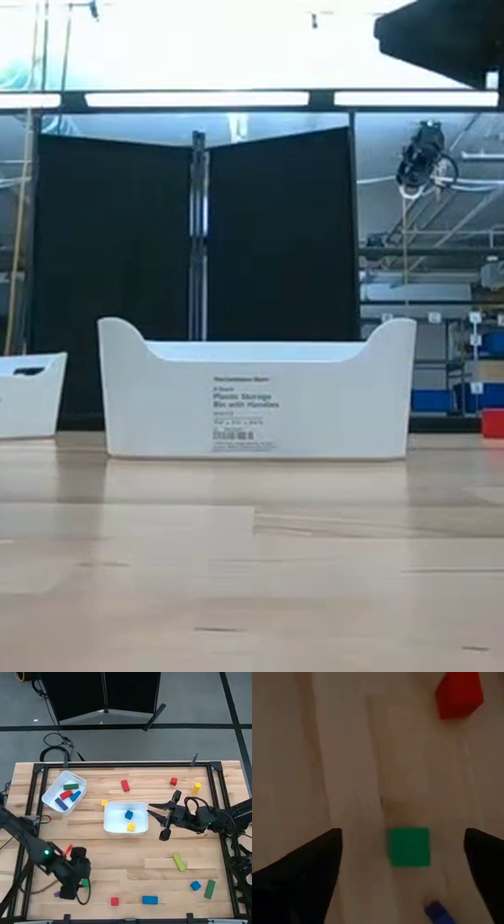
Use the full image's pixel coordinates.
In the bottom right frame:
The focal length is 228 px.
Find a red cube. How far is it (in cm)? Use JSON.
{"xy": [458, 694], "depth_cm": 19.1}
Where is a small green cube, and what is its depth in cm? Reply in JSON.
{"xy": [409, 845], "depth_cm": 17.2}
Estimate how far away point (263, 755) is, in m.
0.196
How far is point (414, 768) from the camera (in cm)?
21.0
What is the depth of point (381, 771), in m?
0.206
